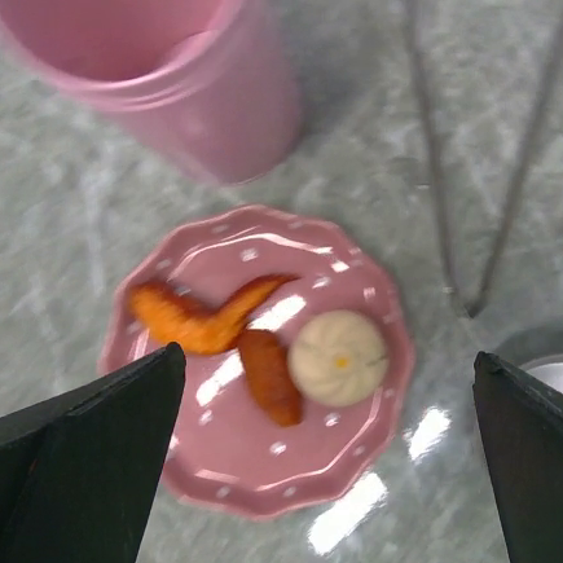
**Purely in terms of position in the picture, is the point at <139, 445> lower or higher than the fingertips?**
lower

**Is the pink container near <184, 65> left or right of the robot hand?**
left

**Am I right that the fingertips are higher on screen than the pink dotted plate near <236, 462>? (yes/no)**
yes

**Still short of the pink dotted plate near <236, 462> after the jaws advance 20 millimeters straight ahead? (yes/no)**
yes

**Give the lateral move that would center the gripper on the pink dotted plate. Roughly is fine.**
68 millimeters to the left

